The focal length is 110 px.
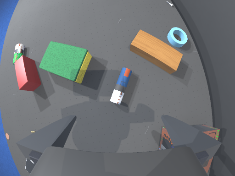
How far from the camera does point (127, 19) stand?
9.61 inches

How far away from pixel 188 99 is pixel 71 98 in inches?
10.34

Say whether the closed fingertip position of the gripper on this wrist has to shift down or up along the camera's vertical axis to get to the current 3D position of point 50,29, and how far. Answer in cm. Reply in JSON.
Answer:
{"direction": "up", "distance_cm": 20.3}

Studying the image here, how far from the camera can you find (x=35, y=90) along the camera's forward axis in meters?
0.237

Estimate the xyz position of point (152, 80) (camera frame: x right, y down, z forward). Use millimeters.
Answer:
(74, -15, 226)

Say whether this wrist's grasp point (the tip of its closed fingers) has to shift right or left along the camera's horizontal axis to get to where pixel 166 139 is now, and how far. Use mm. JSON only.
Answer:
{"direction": "right", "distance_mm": 92}

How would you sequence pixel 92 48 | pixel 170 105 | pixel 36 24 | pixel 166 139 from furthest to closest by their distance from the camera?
pixel 36 24 → pixel 92 48 → pixel 170 105 → pixel 166 139

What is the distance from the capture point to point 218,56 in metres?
0.373

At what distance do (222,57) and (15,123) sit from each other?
0.865 meters

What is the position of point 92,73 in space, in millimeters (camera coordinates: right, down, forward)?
(-55, -31, 234)

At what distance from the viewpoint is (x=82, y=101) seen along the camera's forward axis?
0.229m

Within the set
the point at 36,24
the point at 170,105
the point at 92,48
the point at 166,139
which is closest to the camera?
the point at 166,139

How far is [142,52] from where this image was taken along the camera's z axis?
211 millimetres

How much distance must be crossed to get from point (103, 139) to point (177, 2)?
0.880 m

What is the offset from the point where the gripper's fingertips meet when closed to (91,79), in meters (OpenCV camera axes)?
(-0.057, -0.049, 0.118)

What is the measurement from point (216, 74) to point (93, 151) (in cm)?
64.3

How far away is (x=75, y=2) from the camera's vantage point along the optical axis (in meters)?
0.261

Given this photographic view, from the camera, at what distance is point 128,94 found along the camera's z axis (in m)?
0.226

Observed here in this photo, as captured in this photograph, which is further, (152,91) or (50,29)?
(50,29)

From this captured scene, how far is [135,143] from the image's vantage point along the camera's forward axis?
0.705 ft

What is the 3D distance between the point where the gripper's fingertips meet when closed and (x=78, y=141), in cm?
16.4

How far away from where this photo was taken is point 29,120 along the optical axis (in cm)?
23.0

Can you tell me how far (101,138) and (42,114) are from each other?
15.7 centimetres

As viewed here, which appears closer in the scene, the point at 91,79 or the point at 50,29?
the point at 91,79

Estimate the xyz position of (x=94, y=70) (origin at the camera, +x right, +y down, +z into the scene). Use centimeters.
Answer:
(-5.0, -3.7, 23.4)

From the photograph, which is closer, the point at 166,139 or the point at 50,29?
the point at 166,139

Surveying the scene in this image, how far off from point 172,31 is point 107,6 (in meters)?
0.188
